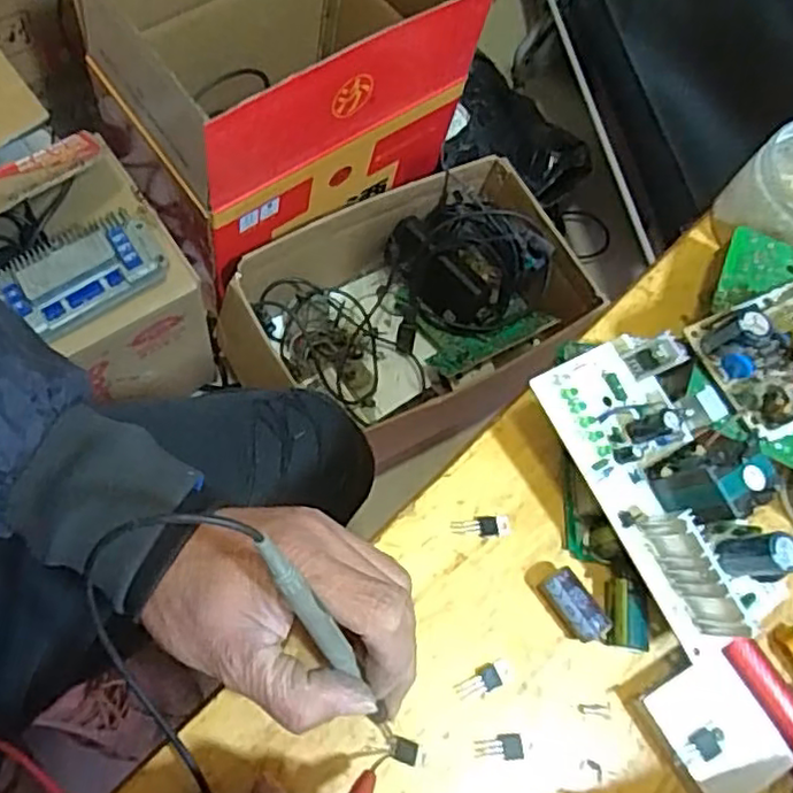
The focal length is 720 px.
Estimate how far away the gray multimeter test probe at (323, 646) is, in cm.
30.0
